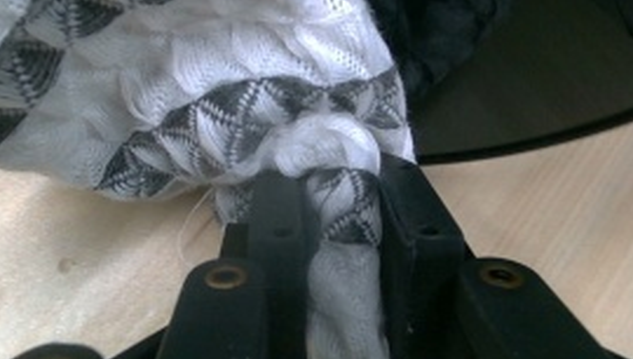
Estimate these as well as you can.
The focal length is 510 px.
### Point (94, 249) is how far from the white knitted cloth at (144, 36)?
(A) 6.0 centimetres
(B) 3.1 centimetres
(A)

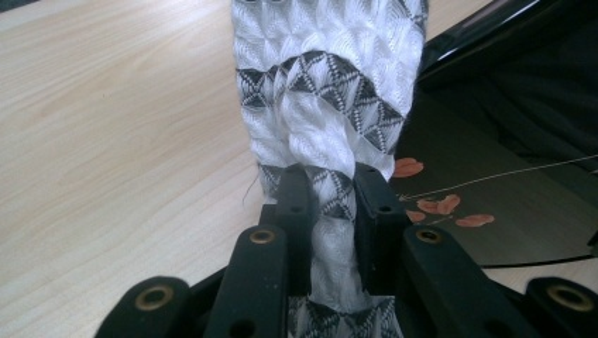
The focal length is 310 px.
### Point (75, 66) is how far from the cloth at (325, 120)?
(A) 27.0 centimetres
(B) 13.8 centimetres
(A)

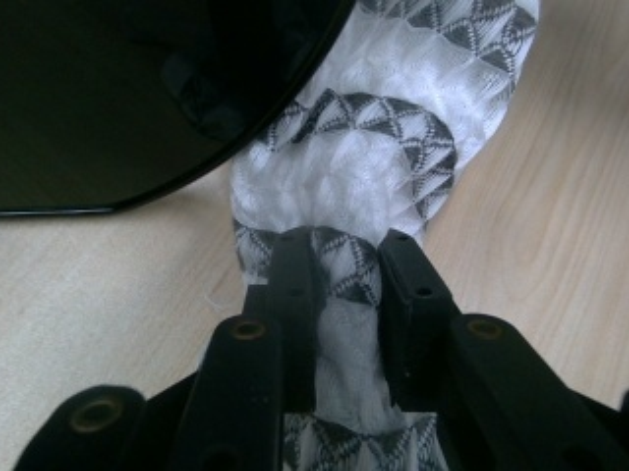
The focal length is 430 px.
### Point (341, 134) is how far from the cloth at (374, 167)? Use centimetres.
1.0 centimetres

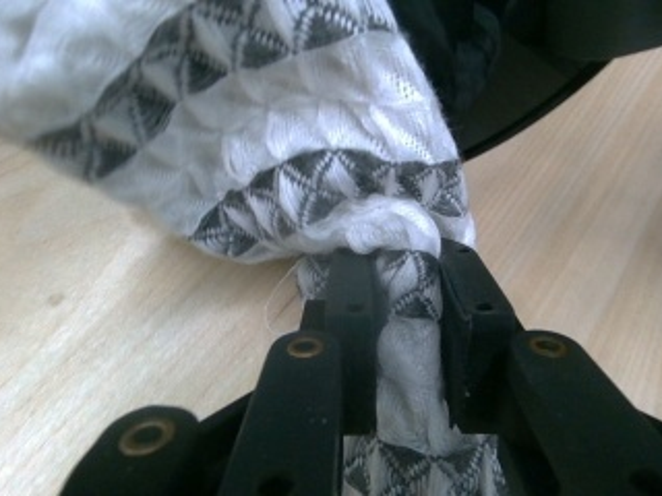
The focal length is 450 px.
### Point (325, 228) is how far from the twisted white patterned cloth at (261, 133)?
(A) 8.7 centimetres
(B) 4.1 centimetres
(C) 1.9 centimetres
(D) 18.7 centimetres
(C)

